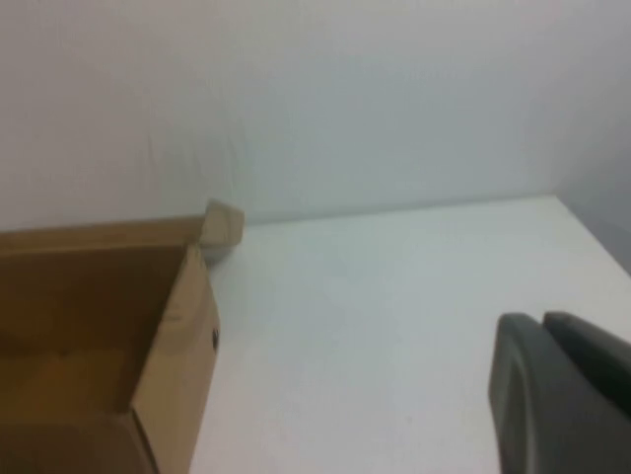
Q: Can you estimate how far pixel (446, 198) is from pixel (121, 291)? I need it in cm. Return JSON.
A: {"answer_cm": 45.8}
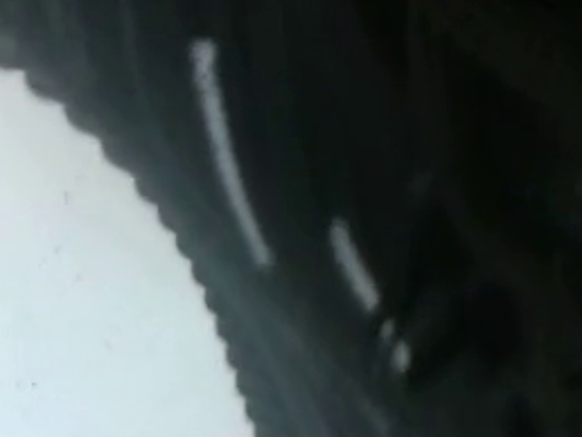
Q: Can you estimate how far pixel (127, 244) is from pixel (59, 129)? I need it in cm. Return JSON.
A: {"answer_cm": 4.0}
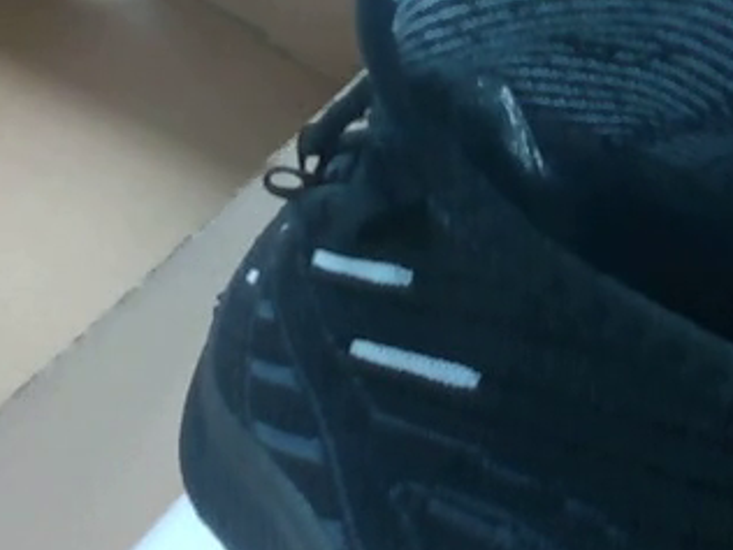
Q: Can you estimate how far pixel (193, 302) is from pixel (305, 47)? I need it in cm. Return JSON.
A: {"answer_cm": 22.3}
